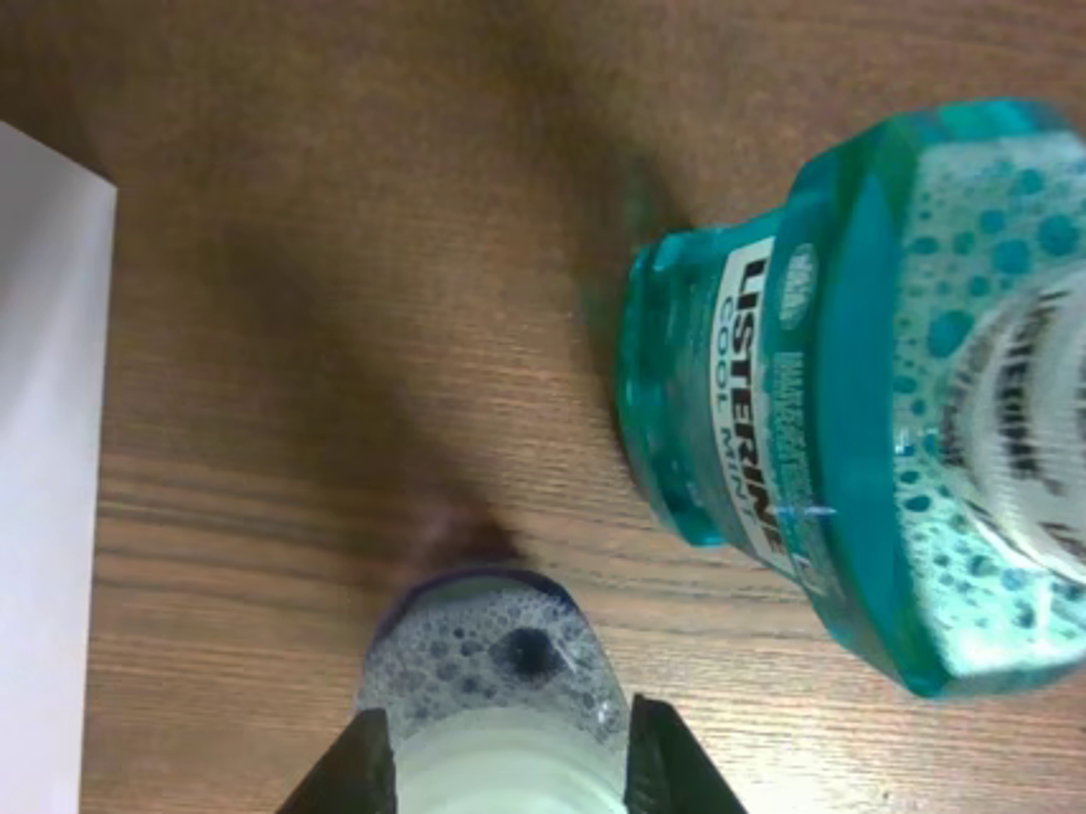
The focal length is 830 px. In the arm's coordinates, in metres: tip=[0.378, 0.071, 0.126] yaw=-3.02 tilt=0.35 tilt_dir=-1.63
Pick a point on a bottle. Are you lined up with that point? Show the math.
Bottle: at (851, 363)
Going straight down, the gripper lands at: (451, 540)
Offset right in the image ≈ 0.046 m
Offset up in the image ≈ 0.045 m
Image right, in the arm's axes = (cos(yaw), sin(yaw)) = (cos(-3.02), sin(-3.02)) = (-0.993, -0.121)
Image up, in the arm's axes = (-sin(yaw), cos(yaw)) = (0.121, -0.993)
Move = offset right × image right + offset up × image up = 0.046 × (-0.993, -0.121) + 0.045 × (0.121, -0.993) = (-0.040, -0.050) m
New position = tip + move = (0.378, 0.071) + (-0.040, -0.050) = (0.338, 0.021) m
Length of the move = √((-0.040)² + (-0.050)²) = 0.064 m
Lined up (within 0.02 m)? 0.064 ≥ 0.02, so no
